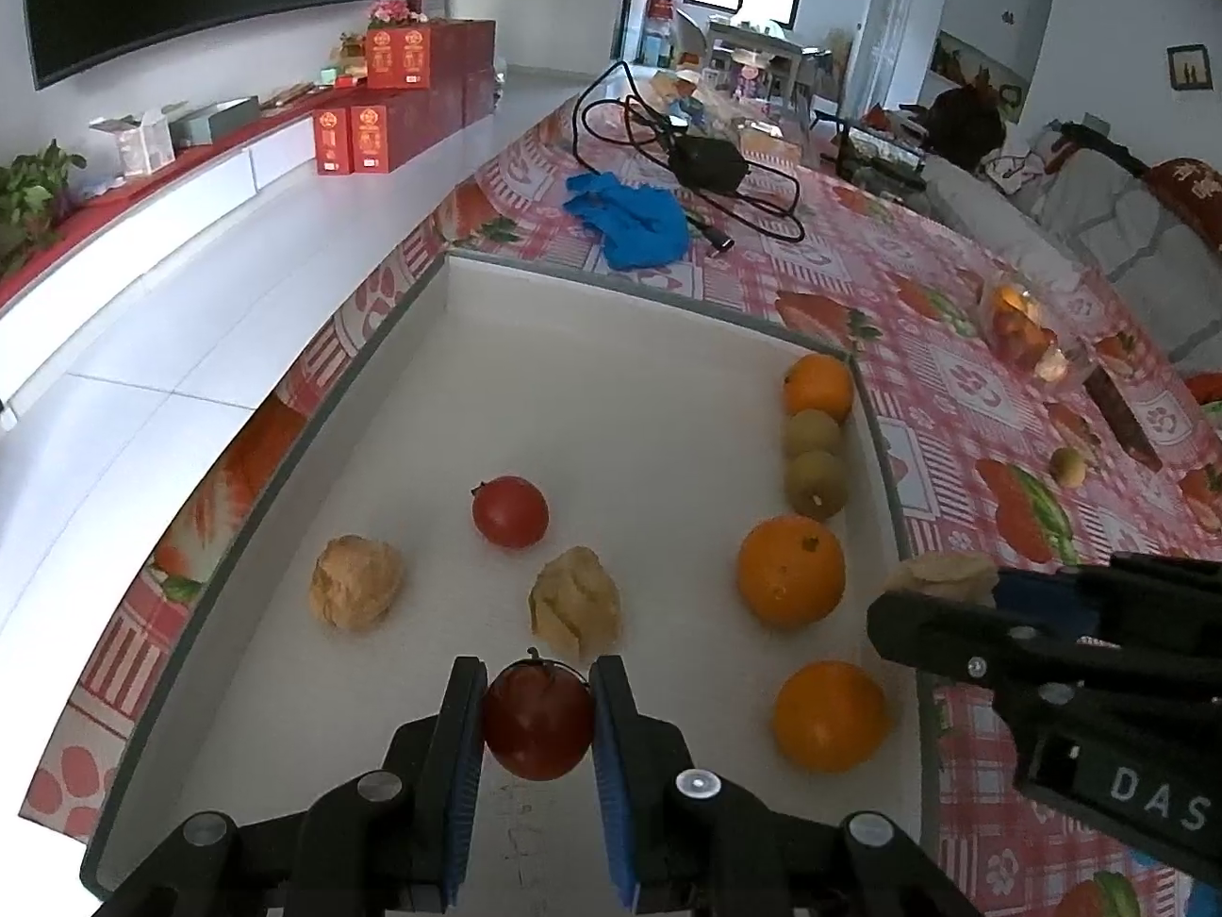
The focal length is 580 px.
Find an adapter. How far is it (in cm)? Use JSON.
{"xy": [704, 164], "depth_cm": 44.1}
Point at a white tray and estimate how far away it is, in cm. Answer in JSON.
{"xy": [596, 358], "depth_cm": 26.4}
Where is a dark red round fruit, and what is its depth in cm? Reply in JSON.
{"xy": [538, 718], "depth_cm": 10.5}
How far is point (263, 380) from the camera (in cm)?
108.4
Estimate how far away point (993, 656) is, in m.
0.094
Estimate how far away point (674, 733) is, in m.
0.093
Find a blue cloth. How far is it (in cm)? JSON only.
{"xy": [629, 211], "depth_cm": 36.9}
